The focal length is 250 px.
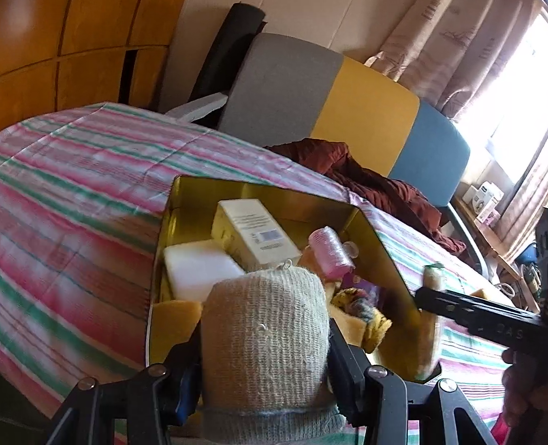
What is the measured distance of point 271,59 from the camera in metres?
0.876

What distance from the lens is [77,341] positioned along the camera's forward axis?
144mm

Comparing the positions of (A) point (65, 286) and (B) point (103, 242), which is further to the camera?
(B) point (103, 242)

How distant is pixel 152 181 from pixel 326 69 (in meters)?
0.873

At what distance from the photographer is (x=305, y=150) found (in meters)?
0.646

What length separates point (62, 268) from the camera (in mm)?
187

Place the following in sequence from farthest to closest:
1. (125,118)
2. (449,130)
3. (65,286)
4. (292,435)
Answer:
1. (449,130)
2. (125,118)
3. (65,286)
4. (292,435)

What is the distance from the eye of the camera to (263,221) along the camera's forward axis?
0.268 metres

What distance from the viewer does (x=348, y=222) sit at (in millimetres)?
388

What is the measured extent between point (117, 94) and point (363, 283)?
1190mm

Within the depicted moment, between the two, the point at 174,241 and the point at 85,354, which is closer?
the point at 85,354

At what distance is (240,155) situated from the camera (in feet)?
1.623

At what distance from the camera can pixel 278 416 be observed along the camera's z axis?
0.067 metres

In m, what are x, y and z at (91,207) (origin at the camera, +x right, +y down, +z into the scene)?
(-0.240, -0.029, 0.266)

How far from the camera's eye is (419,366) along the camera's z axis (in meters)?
0.191

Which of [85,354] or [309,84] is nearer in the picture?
[85,354]

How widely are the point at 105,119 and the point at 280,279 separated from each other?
0.625 meters

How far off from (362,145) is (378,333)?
0.916 meters

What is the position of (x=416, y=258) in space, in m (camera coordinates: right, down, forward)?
(0.298, 0.066, 0.452)

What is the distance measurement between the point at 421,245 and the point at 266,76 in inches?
33.44

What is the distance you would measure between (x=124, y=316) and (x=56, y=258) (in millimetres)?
113

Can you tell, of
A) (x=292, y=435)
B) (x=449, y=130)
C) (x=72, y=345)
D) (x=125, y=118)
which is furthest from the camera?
(x=449, y=130)

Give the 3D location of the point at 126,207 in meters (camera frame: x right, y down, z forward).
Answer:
(-0.194, -0.026, 0.289)
